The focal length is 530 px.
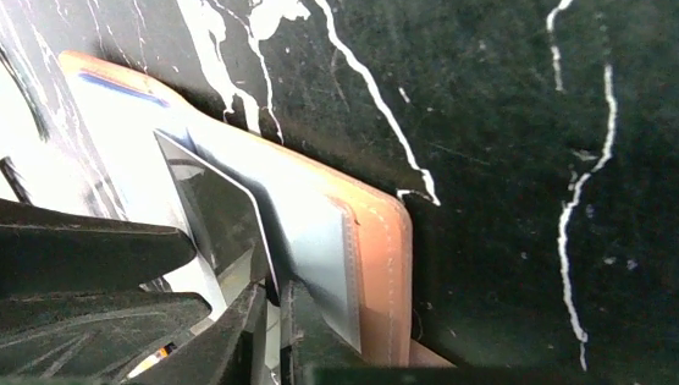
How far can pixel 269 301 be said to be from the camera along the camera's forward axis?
151mm

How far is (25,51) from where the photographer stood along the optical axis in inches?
10.29

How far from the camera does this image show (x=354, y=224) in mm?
109

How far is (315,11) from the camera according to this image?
0.093 metres

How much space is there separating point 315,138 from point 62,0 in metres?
0.129

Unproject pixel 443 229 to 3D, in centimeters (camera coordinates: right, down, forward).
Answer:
(1.8, 0.7, 9.6)

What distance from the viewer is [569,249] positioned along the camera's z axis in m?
0.079

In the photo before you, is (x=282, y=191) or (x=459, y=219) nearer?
(x=459, y=219)

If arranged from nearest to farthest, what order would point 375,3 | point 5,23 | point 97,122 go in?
point 375,3 → point 97,122 → point 5,23

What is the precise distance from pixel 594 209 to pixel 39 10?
21.9 centimetres

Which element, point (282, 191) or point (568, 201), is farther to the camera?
point (282, 191)

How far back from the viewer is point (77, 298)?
5.59 inches

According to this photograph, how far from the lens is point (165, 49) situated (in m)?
0.142

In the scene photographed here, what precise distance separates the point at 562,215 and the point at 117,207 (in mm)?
259

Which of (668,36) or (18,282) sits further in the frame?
(18,282)

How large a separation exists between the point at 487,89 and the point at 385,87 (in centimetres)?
1.9

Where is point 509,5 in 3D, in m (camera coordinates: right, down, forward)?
(0.020, -0.023, 0.068)

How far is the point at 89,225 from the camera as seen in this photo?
16.3 centimetres

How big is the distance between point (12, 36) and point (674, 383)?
305 mm

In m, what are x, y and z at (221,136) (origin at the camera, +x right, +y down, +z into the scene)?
(-0.030, -0.014, 0.132)

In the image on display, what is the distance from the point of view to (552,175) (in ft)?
0.245

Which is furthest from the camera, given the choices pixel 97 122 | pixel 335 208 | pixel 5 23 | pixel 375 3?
pixel 5 23
